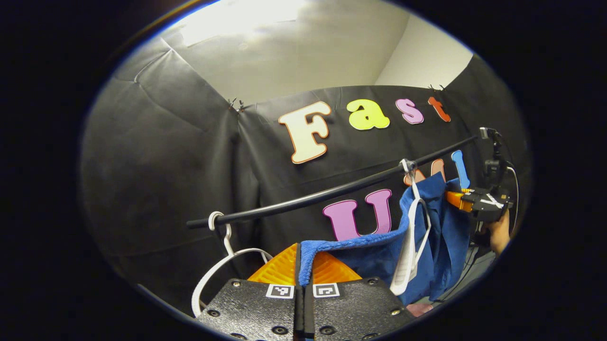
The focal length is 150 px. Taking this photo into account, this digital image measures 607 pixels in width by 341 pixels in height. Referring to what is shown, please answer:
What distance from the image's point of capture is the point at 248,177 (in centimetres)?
61.2

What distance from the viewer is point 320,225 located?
60.6 centimetres

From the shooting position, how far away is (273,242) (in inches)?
22.60

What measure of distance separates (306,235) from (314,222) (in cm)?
7.3

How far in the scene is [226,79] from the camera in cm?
119.4

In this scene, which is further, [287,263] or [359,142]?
[359,142]

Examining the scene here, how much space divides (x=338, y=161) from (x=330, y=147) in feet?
0.278

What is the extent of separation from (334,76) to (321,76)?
0.174m

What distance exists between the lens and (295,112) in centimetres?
70.6

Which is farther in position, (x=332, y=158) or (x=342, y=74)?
(x=342, y=74)

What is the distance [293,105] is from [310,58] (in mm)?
1104

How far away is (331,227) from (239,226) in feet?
1.218

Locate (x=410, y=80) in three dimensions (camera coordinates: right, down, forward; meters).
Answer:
(1.200, -1.174, 1.048)

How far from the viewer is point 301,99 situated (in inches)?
29.22

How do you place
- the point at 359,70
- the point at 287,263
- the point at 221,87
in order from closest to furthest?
the point at 287,263 < the point at 221,87 < the point at 359,70

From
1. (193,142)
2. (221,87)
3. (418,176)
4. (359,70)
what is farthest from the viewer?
(359,70)

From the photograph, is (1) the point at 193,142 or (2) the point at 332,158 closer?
(1) the point at 193,142

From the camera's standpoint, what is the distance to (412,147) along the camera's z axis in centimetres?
61.7

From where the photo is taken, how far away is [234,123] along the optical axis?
676 mm

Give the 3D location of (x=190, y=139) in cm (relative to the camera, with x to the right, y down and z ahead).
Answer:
(-31.9, -10.9, 33.6)

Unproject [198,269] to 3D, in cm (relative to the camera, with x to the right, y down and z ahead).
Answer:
(-21.7, 22.9, 19.5)

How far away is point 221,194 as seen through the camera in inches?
15.87

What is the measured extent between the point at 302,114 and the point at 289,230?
0.614m
